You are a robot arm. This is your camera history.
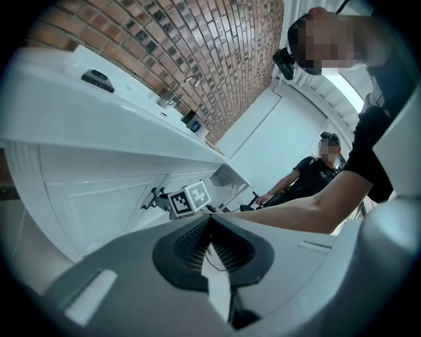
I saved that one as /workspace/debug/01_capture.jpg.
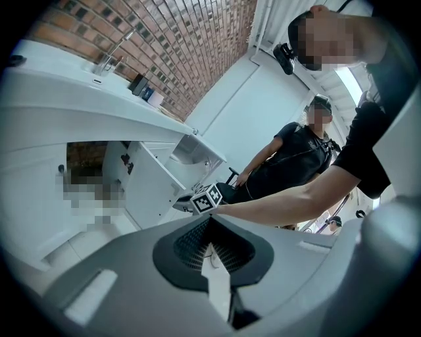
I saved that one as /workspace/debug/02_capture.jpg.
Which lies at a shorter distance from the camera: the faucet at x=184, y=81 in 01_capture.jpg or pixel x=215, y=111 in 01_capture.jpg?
the faucet at x=184, y=81 in 01_capture.jpg
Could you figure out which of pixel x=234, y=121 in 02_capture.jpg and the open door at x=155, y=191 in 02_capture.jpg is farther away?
pixel x=234, y=121 in 02_capture.jpg
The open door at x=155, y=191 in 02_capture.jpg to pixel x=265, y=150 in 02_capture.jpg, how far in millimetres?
about 735 mm
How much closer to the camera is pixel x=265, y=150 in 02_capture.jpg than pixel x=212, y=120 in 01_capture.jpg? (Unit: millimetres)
455 mm
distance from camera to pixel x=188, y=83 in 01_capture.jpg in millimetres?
about 546 mm
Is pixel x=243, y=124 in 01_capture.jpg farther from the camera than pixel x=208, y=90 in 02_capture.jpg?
yes
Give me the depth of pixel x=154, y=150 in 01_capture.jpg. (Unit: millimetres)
about 126 mm
